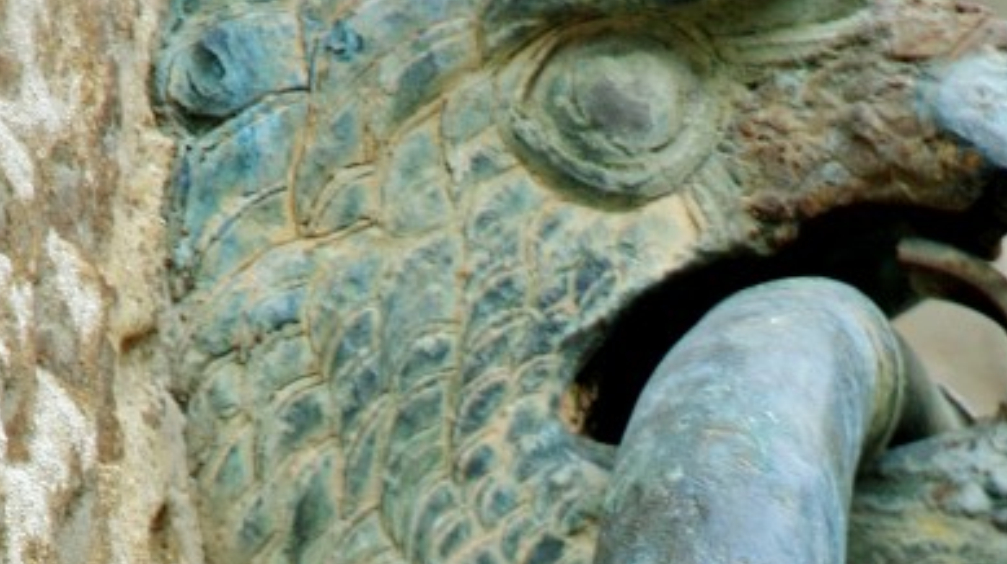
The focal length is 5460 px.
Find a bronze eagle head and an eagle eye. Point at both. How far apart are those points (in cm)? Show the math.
Bronze eagle head: pixel (557, 265), depth ≈ 85.6 cm
Eagle eye: pixel (617, 112), depth ≈ 85.7 cm
Gap across the image ≈ 2.6 cm
Depth gap = 85.7 − 85.6 = 0.1 cm
Straight-line distance = √(gap across the image² + depth gap²) = √(2.6² + 0.1²) = 2.6 cm
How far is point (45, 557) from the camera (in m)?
0.805
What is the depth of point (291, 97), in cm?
86.5
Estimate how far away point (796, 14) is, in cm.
85.8
